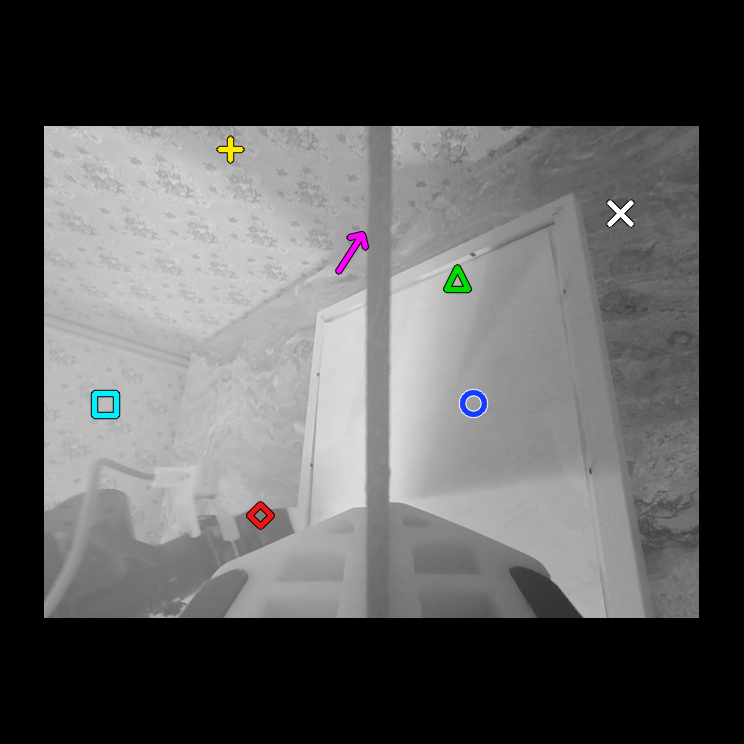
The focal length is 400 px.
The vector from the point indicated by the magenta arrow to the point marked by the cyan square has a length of 64.5 cm.
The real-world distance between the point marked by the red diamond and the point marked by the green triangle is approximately 31.7 cm.
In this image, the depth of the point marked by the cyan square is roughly 81.8 cm.
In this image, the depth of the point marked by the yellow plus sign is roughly 45.9 cm.
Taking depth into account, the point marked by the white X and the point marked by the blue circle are 20.4 cm apart.
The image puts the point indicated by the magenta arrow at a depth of 58.7 cm.
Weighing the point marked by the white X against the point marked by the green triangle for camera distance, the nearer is the point marked by the white X.
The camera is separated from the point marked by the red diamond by 38.4 cm.
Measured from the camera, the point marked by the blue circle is 37.9 cm away.
